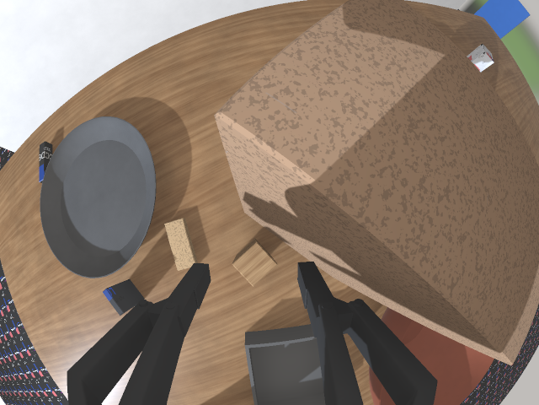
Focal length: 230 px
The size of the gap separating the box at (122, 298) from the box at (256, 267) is 13.8 cm.
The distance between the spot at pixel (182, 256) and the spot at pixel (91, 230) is 14.7 cm.
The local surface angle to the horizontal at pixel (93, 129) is 47°.
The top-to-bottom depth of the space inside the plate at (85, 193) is 2.7 cm.
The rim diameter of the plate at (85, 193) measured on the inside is 21.3 cm.
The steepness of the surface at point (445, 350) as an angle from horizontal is 52°.
